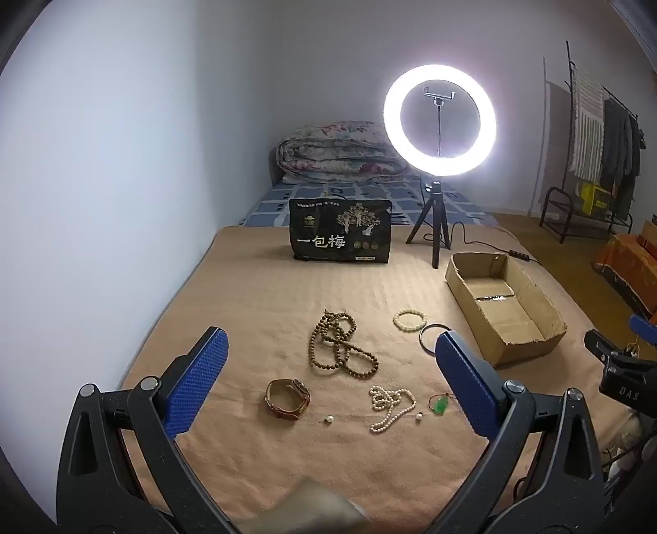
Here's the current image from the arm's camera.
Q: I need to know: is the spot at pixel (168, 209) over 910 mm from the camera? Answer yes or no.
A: no
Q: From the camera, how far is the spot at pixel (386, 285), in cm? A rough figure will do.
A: 52 cm
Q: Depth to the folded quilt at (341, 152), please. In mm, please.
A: 1224 mm
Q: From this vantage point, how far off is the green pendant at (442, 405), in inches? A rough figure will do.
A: 11 in
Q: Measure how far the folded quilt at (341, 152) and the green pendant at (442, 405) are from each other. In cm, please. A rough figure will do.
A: 121 cm
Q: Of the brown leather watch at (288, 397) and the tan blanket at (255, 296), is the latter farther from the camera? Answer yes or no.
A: yes
